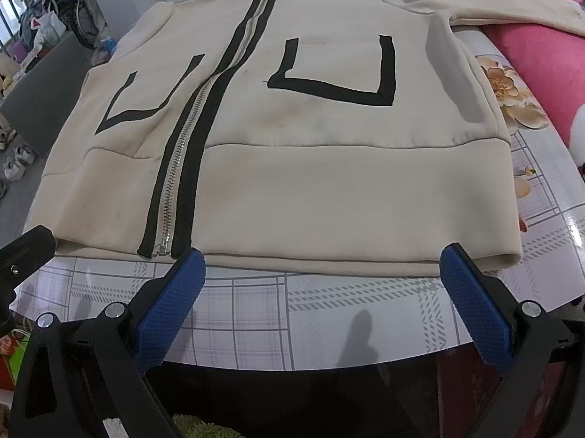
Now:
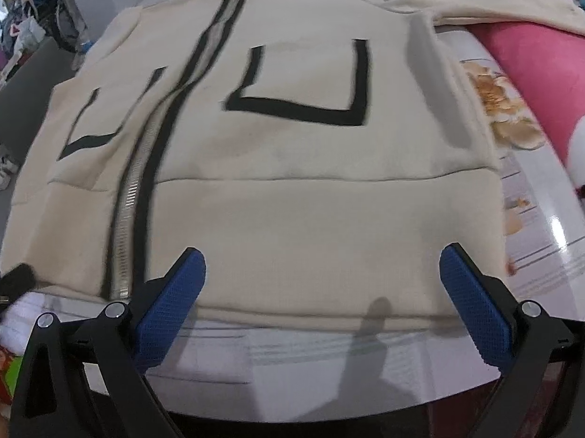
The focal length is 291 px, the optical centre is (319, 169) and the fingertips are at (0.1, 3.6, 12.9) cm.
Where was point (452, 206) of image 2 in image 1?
[469, 169]
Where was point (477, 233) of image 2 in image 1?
[491, 191]
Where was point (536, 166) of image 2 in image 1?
[541, 143]
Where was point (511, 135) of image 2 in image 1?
[519, 116]
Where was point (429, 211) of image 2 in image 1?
[451, 174]
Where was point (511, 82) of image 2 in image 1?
[518, 74]
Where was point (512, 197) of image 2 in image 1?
[520, 167]
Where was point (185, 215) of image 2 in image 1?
[233, 175]
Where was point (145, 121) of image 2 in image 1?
[189, 98]
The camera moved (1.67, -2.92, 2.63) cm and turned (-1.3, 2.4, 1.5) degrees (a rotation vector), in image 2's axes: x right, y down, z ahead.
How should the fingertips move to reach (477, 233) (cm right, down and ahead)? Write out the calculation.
In image 1: (491, 191)
Lens distortion: too large to triangulate
Depth ≈ 14.4 cm
Right of the camera ≈ 8.9 cm
Down from the camera ≈ 3.6 cm
Offset = (right, down, depth) - fingertips = (8.9, 3.6, 14.4) - (0.1, 3.6, 12.9) = (8.8, 0.0, 1.5) cm
If I closed now, would that point be between the fingertips? no
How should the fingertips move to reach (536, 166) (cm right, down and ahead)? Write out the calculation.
In image 1: (541, 143)
Lens distortion: too large to triangulate
Depth ≈ 17.2 cm
Right of the camera ≈ 16.1 cm
Down from the camera ≈ -0.2 cm
Offset = (right, down, depth) - fingertips = (16.1, -0.2, 17.2) - (0.1, 3.6, 12.9) = (16.0, -3.8, 4.3) cm
If I closed now, would that point be between the fingertips? no
